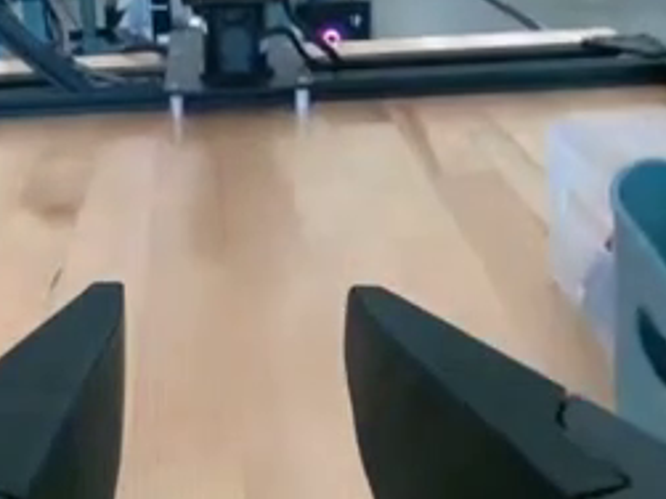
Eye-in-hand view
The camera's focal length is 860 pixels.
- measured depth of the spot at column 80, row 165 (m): 0.615
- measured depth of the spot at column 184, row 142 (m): 0.660
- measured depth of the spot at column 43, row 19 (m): 1.893
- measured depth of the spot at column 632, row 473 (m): 0.070
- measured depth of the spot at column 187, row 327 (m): 0.433
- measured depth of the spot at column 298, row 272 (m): 0.488
